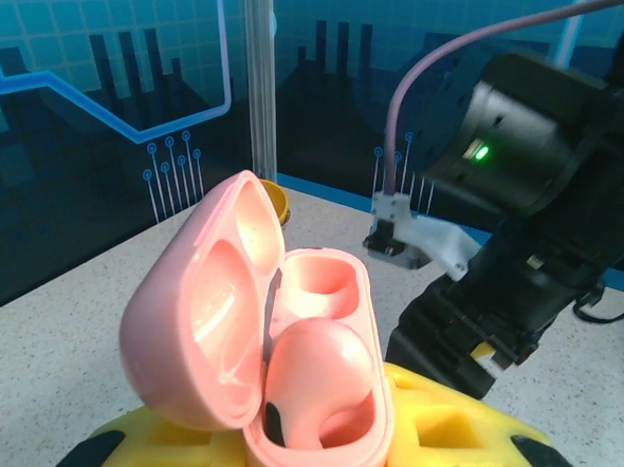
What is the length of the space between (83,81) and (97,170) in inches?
4.78

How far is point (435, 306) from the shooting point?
0.772 feet

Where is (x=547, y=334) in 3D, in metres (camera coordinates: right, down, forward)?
(0.285, 0.122, 0.494)

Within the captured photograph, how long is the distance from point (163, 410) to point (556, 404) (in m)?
0.473

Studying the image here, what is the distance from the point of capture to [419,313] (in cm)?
24.2

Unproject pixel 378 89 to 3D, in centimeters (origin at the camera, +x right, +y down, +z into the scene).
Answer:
(11.3, -24.6, 70.5)

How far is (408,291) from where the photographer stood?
561 mm

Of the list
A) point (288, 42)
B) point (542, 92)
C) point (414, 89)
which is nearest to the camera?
point (542, 92)

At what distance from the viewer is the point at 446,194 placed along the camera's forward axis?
2.367 ft

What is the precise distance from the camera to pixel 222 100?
76.0 centimetres

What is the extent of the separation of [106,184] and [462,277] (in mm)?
543

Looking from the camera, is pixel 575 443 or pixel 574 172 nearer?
pixel 574 172

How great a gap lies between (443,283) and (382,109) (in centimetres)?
53.5

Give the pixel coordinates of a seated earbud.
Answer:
(320,378)

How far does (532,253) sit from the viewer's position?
0.215 meters

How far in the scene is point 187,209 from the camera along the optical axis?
750 millimetres

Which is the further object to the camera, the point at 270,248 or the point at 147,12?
the point at 147,12

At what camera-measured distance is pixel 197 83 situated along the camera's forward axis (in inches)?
27.51
